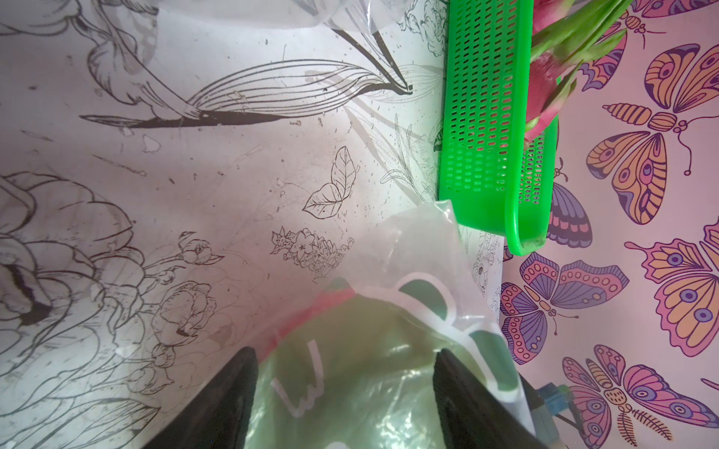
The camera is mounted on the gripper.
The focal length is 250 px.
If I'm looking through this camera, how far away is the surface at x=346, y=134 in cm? 21.2 centimetres
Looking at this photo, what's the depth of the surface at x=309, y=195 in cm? 18.8 centimetres
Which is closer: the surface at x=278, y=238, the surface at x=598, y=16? The surface at x=278, y=238
